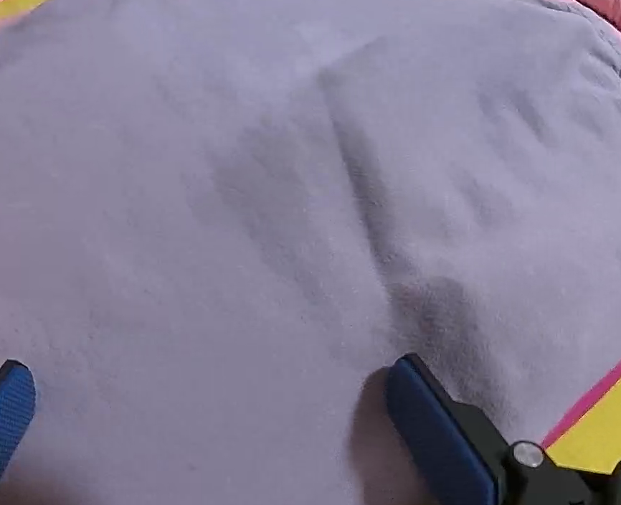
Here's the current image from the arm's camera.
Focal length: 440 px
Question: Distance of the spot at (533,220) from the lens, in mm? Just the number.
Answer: 151

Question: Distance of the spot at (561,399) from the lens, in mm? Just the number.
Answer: 114

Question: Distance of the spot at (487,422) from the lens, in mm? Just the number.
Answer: 85

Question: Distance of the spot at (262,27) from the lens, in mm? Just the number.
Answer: 197

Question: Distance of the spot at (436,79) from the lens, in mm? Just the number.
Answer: 193

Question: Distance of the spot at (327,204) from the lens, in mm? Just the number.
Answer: 140

